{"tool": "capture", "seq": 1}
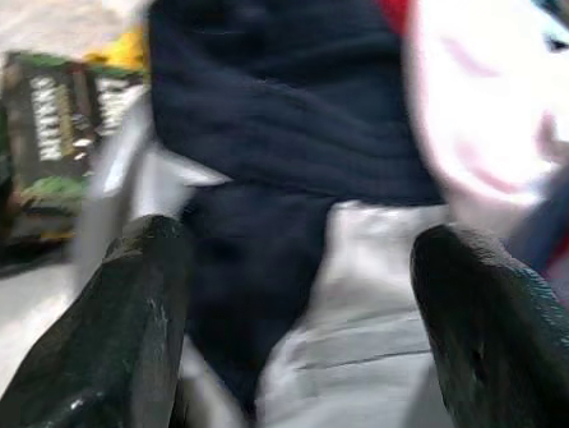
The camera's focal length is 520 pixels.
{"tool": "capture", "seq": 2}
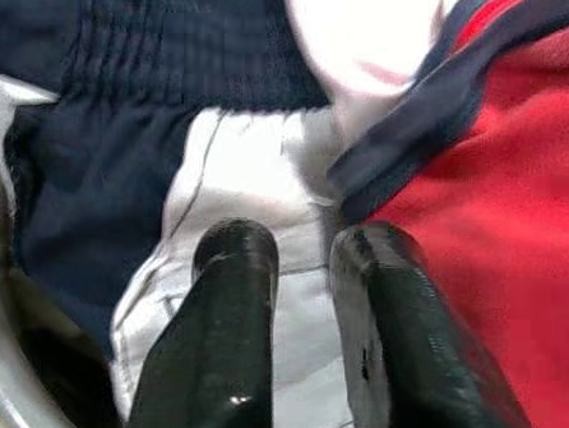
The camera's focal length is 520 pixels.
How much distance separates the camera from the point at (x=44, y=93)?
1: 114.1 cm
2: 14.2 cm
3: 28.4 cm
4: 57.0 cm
2
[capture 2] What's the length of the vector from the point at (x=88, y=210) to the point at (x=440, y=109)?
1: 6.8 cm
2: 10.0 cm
2
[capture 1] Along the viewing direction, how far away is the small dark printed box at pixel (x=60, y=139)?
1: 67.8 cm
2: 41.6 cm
1
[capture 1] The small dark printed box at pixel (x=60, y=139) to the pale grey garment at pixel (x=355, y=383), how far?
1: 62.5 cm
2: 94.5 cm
1
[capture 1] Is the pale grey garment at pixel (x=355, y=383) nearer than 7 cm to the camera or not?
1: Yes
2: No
2
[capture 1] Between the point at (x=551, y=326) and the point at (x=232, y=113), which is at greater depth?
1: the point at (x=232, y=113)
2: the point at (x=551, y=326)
1
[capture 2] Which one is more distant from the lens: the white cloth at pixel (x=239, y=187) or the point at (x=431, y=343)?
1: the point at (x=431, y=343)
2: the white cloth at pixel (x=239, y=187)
2
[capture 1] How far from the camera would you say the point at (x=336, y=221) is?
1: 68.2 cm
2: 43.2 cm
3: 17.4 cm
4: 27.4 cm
3
